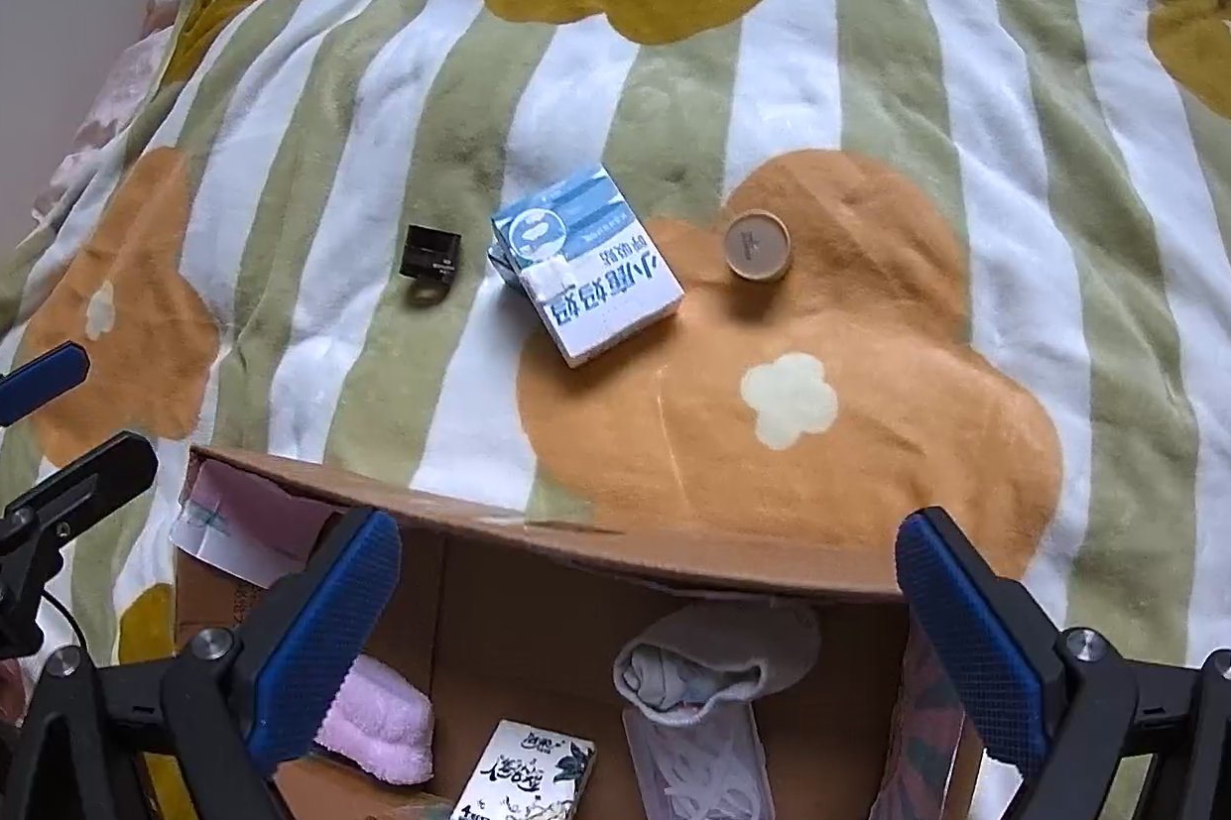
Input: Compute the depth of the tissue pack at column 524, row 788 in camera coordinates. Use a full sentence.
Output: From where the picture was taken, the tissue pack at column 524, row 788 is about 8.0 inches away.
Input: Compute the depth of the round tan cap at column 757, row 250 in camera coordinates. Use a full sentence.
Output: From where the picture was taken, the round tan cap at column 757, row 250 is about 10.9 inches away.
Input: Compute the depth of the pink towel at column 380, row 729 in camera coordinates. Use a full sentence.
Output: From where the picture was taken, the pink towel at column 380, row 729 is about 8.8 inches away.
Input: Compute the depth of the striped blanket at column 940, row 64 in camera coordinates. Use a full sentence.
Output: From where the picture was taken, the striped blanket at column 940, row 64 is about 12.2 inches away.
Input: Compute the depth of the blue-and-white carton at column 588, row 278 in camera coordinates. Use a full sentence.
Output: From where the picture was taken, the blue-and-white carton at column 588, row 278 is about 10.9 inches away.
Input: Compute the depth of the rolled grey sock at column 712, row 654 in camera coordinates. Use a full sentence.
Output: From where the picture was taken, the rolled grey sock at column 712, row 654 is about 8.0 inches away.
